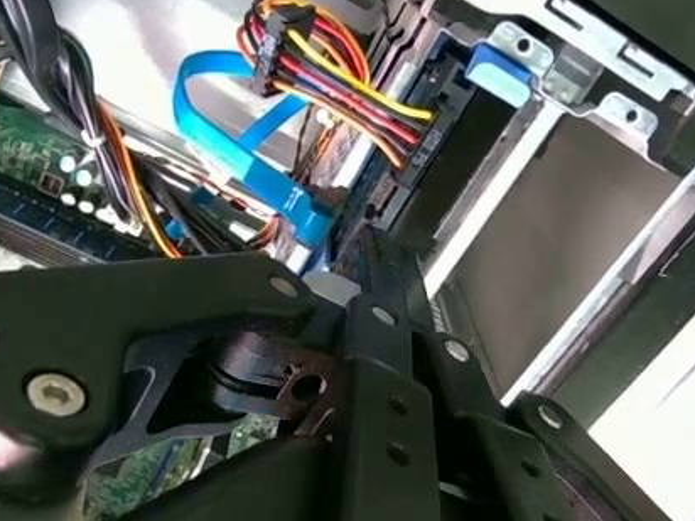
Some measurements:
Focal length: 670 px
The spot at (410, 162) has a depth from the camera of 18 centimeters.
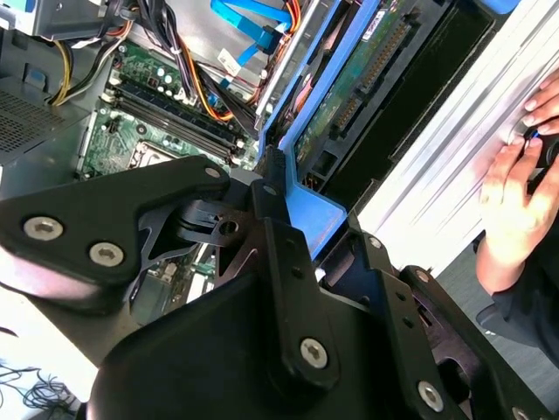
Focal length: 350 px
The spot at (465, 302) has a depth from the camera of 169 centimeters.
